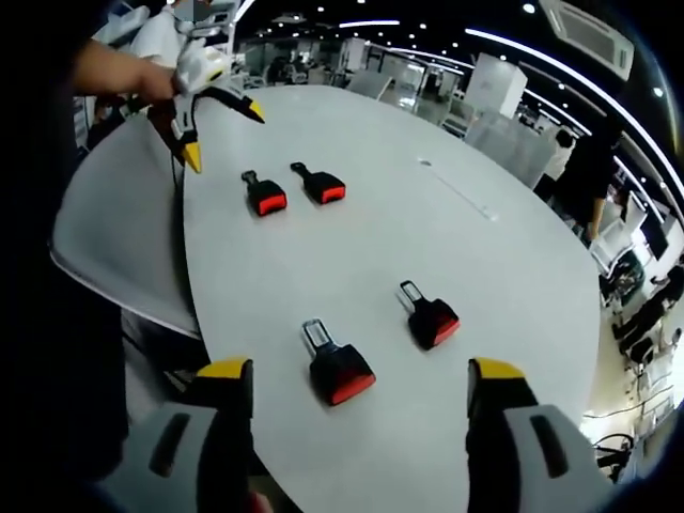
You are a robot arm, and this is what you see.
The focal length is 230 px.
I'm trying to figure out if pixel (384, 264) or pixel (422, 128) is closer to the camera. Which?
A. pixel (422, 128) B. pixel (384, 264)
B.
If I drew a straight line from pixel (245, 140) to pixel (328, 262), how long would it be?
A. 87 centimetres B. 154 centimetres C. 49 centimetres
C.
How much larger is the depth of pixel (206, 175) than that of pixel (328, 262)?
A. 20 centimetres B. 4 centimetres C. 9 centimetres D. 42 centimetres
C.
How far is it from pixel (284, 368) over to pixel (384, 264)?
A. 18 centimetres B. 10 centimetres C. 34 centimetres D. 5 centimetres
A.
